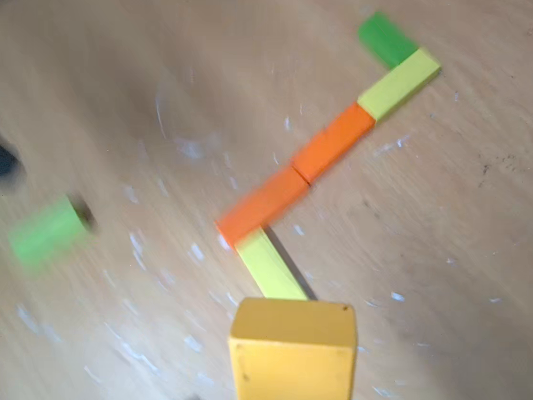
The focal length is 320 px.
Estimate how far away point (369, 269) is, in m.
0.286
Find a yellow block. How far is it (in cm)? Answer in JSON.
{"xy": [290, 338], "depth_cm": 7.6}
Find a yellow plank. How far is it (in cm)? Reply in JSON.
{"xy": [261, 259], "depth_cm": 28.3}
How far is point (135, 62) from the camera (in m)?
0.351
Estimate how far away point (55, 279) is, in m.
0.292
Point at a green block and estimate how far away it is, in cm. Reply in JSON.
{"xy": [383, 37], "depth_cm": 33.9}
